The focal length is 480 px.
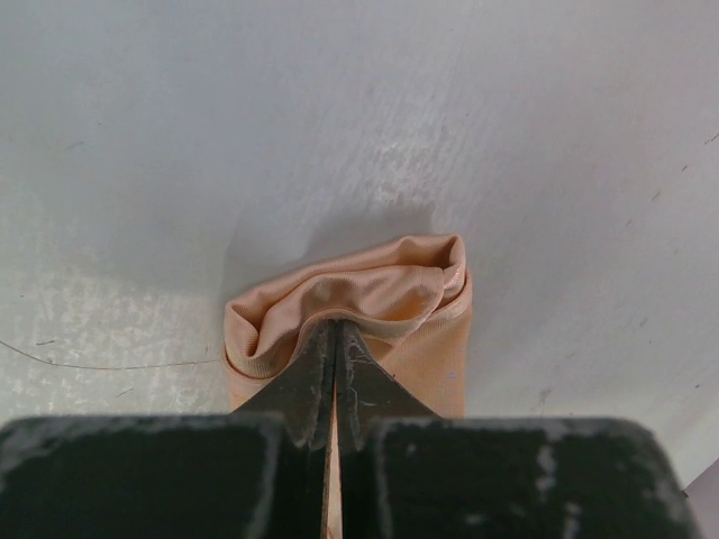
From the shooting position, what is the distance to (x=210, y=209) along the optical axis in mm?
115

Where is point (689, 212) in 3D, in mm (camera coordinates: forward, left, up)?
(228, -153, 26)

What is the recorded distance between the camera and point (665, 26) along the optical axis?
0.494ft

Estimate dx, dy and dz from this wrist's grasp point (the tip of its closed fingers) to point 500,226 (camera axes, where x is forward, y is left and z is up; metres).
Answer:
(0.021, -0.056, 0.034)

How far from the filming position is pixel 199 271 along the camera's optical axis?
0.124 metres

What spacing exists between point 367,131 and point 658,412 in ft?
1.370

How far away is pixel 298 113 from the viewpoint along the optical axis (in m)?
0.112

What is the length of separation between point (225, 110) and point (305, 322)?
0.203ft

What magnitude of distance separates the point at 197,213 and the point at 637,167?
0.165m

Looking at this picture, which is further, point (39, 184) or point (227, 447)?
point (39, 184)

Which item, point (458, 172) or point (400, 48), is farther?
point (458, 172)

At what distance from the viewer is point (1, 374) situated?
11.5 cm

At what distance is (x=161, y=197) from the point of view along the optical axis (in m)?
0.108

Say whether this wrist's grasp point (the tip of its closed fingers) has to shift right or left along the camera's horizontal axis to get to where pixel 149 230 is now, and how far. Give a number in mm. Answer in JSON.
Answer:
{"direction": "left", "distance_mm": 42}

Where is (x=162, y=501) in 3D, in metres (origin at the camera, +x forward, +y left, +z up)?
(0.030, 0.012, -0.015)

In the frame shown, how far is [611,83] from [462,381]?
113 millimetres

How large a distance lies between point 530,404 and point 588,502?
26.8 centimetres

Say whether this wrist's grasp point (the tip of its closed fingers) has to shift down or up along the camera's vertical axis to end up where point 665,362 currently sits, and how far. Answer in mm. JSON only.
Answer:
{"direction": "down", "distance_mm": 46}

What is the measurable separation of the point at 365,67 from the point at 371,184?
0.032m

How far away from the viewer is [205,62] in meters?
0.096

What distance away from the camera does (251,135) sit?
110 millimetres

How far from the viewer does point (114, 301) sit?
118 millimetres

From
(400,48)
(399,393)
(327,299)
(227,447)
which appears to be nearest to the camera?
(227,447)

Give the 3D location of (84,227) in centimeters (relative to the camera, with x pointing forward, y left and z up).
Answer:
(10.4, 6.1, 0.9)

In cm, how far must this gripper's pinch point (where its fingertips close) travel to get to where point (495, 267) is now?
7.0

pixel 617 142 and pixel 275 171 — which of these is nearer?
pixel 275 171

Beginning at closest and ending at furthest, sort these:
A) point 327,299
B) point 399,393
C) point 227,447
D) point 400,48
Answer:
point 227,447 < point 399,393 < point 400,48 < point 327,299
